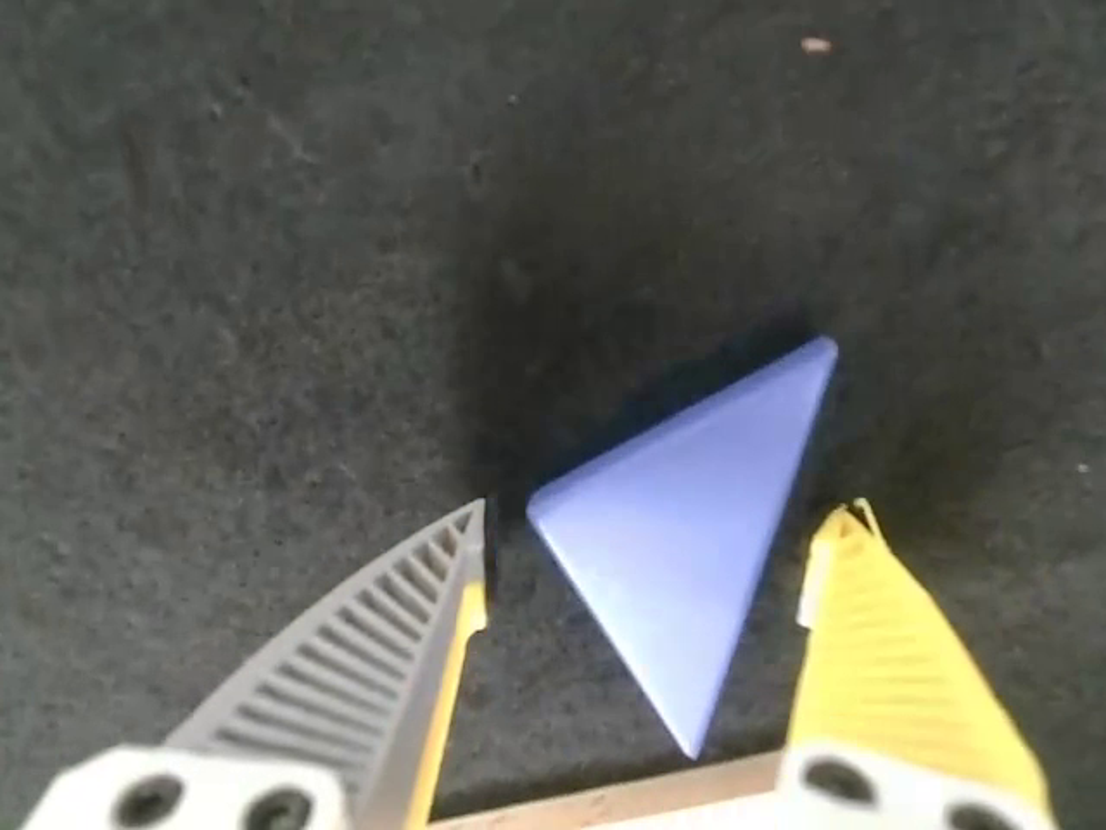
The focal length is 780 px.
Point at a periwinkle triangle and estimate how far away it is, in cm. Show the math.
Pixel: (693, 521)
Opposite edges: (543, 472), (770, 551)
Apparent span = sqrt((770 - 543)**2 + (551 - 472)**2) = 240 px
Actual span ~ 3.7 cm
Distance = focal length * actual span / apparent span = 780 * 3.7 / 240 = 12.0 cm
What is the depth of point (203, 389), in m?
0.123
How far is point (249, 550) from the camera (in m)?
0.133
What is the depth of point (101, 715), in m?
0.151
